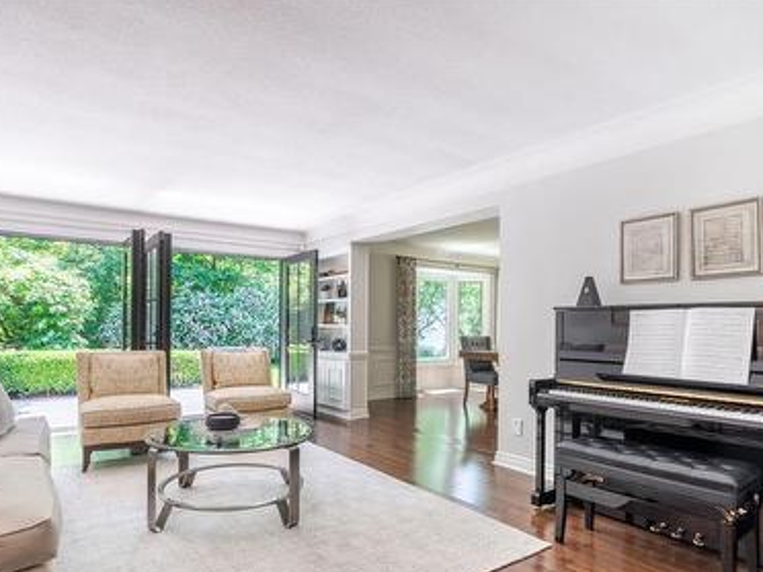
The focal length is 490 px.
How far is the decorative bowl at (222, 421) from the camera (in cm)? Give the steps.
Opposite edges: (204, 422), (241, 420)
Real span ≈ 22.1 cm
Span in the image = √((241 - 204)² + (422 - 420)²) = 37 px
Depth = focal length · real span / span in the image = 490 · 22.1 / 37 = 292.7 cm
